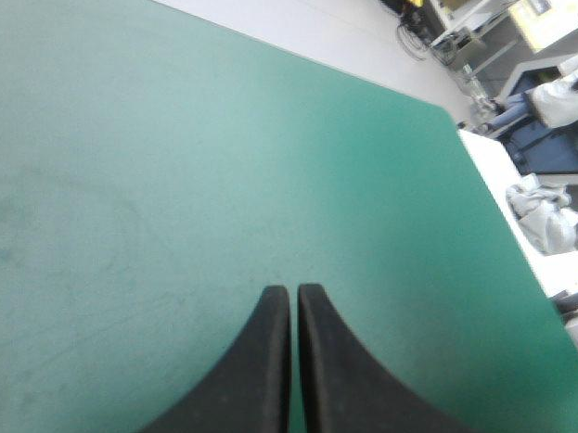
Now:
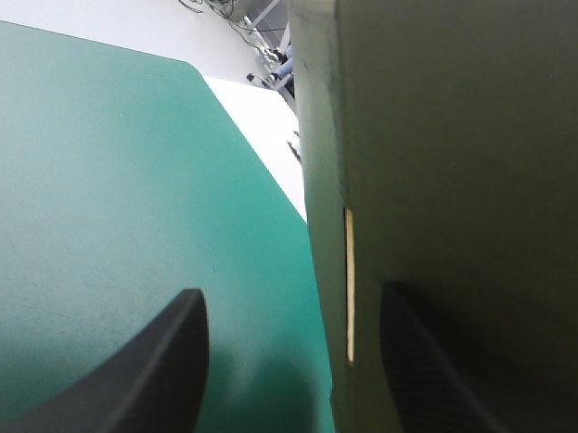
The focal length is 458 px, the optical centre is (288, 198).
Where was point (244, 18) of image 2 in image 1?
[464, 67]
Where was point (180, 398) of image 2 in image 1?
on the gripper
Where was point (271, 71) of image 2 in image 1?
[484, 121]
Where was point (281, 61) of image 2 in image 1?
[498, 112]
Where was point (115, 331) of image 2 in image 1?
[402, 314]
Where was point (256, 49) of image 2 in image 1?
[470, 98]
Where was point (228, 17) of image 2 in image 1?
[448, 64]
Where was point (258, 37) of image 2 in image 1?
[474, 86]
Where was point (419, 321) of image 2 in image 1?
on the gripper
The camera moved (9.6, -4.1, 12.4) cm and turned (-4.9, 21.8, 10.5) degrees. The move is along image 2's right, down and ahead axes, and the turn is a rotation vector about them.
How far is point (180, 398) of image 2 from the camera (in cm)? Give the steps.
Same point in image 1: it moves with the camera, so can't triangulate
Depth by eye ~ 9.5 cm
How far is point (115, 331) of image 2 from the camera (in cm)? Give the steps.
Same point in image 1: (402, 314)
Lens distortion: small
With the camera's turn undone = (402, 314) rotated by (4.9, -21.8, -10.5) degrees = (240, 264)
Shift in x = 240 - 115 = 125 px
Pixels from centre = 240 - 288 = -48 px
Depth = (focal length * move right - pixels from centre * move ahead) / shift = (458 * 9.6 - (-48) * 12.4) / 125 = (4396.8 - (-595.2)) / 125 = 4992 / 125 = 39.9 cm
